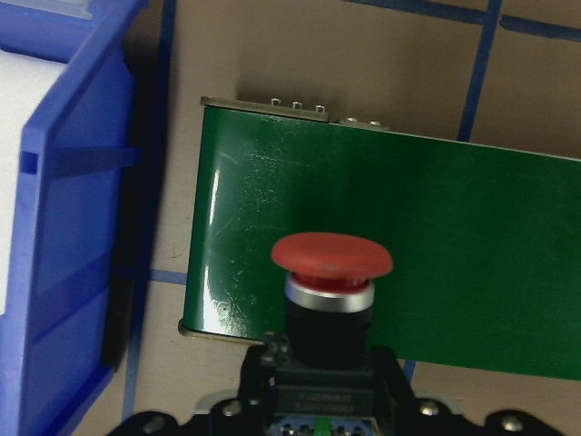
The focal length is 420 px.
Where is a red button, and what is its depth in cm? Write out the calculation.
Location: (343, 258)
Opposite edges: (271, 253), (393, 264)
Apparent span = √((393 - 271)² + (264 - 253)²) = 122 px
True span ≈ 4.4 cm
Depth = focal length · true span / apparent span = 420 · 4.4 / 122 = 15.1 cm
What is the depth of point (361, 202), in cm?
27.5
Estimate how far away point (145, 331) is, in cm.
36.5
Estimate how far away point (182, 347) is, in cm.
36.8
